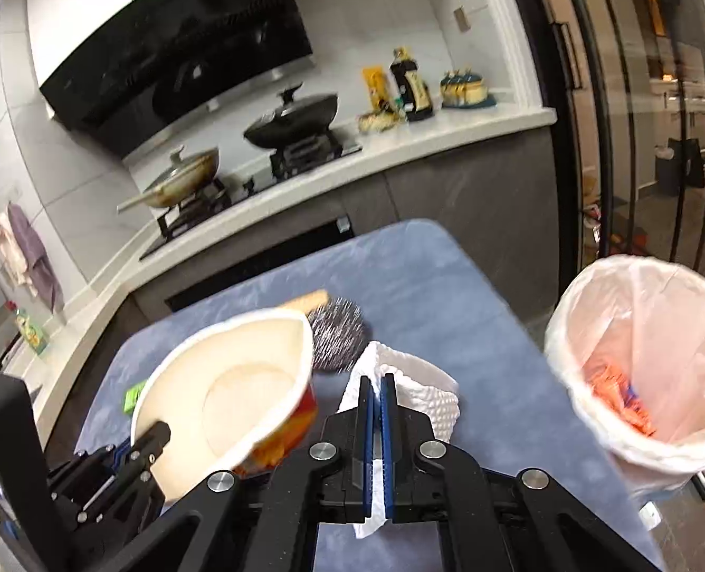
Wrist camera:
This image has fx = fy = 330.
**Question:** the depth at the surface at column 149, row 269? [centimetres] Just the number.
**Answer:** 78.7

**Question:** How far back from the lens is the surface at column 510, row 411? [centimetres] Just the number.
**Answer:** 21.5

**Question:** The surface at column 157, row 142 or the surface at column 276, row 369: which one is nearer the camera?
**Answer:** surface at column 276, row 369

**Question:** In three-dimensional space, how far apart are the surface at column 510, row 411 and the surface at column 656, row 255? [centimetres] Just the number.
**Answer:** 73.6

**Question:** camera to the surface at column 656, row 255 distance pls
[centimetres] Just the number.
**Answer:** 54.8

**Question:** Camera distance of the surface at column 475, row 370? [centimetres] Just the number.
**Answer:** 25.7

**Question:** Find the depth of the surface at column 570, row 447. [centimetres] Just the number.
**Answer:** 17.1

